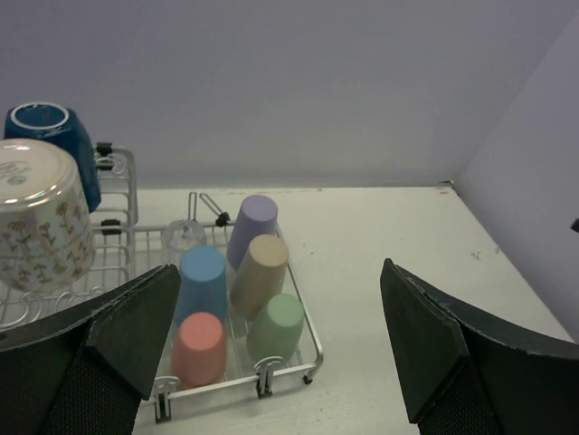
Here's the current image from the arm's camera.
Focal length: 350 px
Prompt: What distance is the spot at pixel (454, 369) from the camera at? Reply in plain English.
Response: Relative to the camera, the spot at pixel (454, 369) sits at a depth of 78 mm.

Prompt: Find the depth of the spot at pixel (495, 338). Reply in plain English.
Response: The camera sees the spot at pixel (495, 338) at a depth of 73 mm.

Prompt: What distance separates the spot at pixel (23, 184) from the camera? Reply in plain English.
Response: From the lens, the spot at pixel (23, 184) is about 272 mm away.

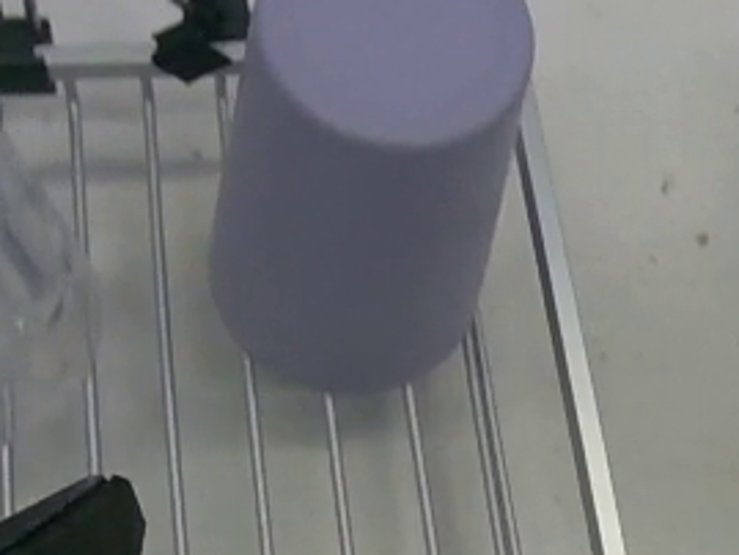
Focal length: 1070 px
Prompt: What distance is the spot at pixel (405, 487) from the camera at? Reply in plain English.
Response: Relative to the camera, the spot at pixel (405, 487) sits at a depth of 370 mm.

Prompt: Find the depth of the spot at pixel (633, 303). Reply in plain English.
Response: The camera sees the spot at pixel (633, 303) at a depth of 409 mm.

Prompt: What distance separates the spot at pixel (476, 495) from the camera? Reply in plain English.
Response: From the lens, the spot at pixel (476, 495) is about 372 mm away.

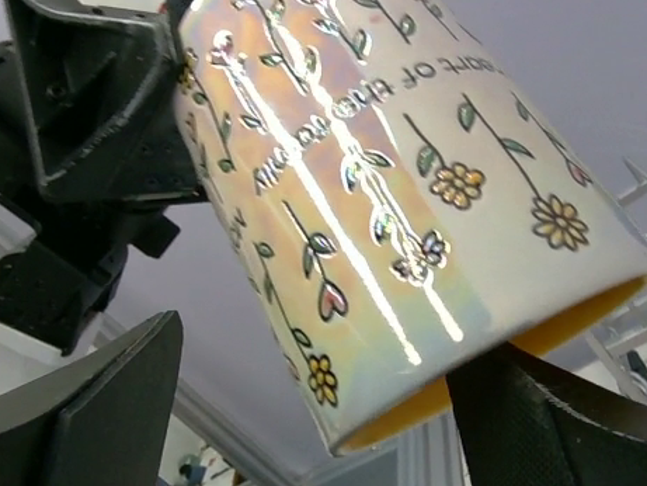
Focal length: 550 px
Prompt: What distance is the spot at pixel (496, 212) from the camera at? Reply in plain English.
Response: Relative to the camera, the spot at pixel (496, 212) sits at a depth of 97 mm.

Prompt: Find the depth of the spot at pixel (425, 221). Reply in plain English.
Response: The camera sees the spot at pixel (425, 221) at a depth of 97 mm.

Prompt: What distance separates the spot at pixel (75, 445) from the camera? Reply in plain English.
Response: From the lens, the spot at pixel (75, 445) is about 84 mm away.

